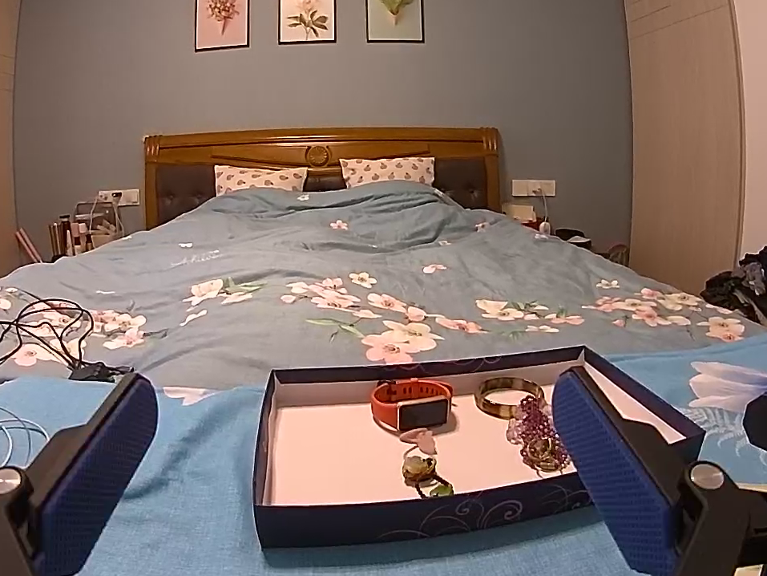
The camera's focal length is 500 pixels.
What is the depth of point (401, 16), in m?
2.365
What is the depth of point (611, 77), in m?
2.428
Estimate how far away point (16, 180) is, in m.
2.433
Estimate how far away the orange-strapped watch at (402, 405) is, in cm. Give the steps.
Real span ~ 6.2 cm
Edges: (371, 408), (450, 402)
Apparent span = sqrt((450 - 371)**2 + (408 - 402)**2) = 79 px
Depth = focal length * real span / apparent span = 500 * 6.2 / 79 = 39.2 cm
